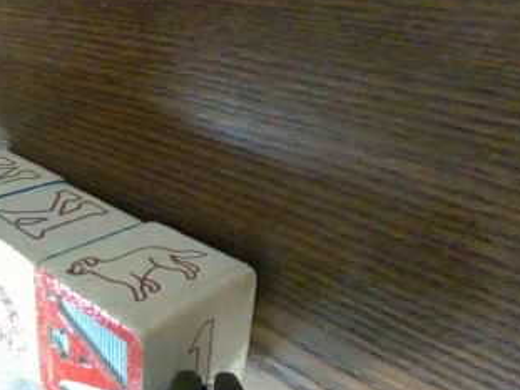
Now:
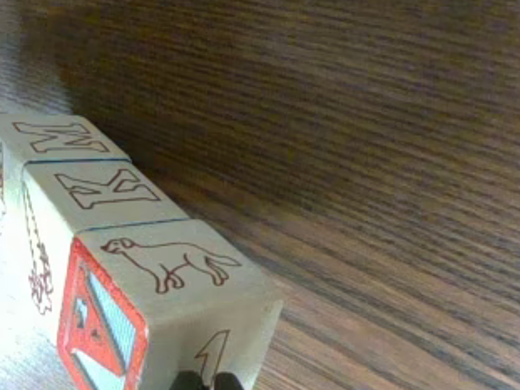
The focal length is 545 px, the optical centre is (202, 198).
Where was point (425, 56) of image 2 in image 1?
[258, 80]
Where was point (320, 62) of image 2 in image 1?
[169, 92]
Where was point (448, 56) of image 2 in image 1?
[279, 79]
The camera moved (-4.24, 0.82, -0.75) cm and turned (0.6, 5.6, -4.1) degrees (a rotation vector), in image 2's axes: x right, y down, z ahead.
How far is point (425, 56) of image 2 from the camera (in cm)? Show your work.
In image 1: (258, 80)
Lens distortion: small
Without the rotation = (258, 80) rotated by (-0.6, -5.6, 4.1) degrees = (213, 89)
Shift in x = 213 - 425 = -212 px
Pixels from centre = 213 - 202 = 11 px
Depth = (focal length · move right - pixels from centre · move ahead) / shift = (545 · (-4.24) - 11 · (-0.75)) / (-212) = (-2310.8 - (-8.25)) / (-212) = -2302.55 / (-212) = 10.9 cm
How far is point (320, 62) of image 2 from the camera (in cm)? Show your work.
In image 1: (169, 92)
Lens distortion: small
Without the rotation = (169, 92) rotated by (-0.6, -5.6, 4.1) degrees = (123, 93)
Shift in x = 123 - 320 = -197 px
Pixels from centre = 123 - 202 = -79 px
Depth = (focal length · move right - pixels from centre · move ahead) / shift = (545 · (-4.24) - (-79) · (-0.75)) / (-197) = (-2310.8 - 59.25) / (-197) = -2370.05 / (-197) = 12.0 cm
